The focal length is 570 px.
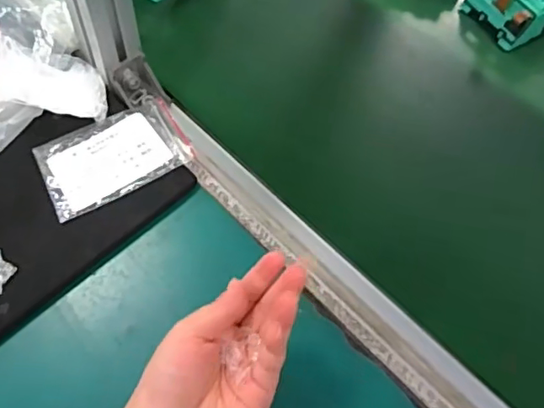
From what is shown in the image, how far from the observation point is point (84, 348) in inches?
15.63

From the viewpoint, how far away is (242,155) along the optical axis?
535 millimetres

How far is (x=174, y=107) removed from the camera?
0.505 meters

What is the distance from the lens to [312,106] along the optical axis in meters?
0.550

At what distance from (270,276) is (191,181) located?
137 mm

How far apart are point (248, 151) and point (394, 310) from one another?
0.197 metres

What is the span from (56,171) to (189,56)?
183 millimetres

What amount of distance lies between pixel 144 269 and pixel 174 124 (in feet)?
0.428

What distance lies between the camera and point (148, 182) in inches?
17.77

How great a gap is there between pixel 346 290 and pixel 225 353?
0.124 meters

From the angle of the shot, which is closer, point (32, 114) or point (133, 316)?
point (133, 316)

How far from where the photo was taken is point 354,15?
587 mm

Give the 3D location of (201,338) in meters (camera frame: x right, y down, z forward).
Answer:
(-0.041, 0.074, 0.328)

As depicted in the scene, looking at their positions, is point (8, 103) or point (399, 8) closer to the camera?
point (8, 103)

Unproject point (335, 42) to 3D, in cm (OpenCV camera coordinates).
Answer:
(6.3, -16.5, 57.3)

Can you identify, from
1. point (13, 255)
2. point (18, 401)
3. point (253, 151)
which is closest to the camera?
point (18, 401)

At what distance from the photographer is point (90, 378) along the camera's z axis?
39.0 cm

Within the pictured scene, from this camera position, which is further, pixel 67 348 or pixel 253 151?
pixel 253 151

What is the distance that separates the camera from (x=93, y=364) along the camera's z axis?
0.394 meters

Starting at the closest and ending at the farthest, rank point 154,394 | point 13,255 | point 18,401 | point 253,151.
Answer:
1. point 154,394
2. point 18,401
3. point 13,255
4. point 253,151

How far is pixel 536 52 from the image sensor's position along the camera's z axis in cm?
56.5

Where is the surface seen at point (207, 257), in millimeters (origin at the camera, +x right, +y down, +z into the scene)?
(-50, 39, 434)

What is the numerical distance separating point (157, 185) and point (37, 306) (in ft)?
0.411
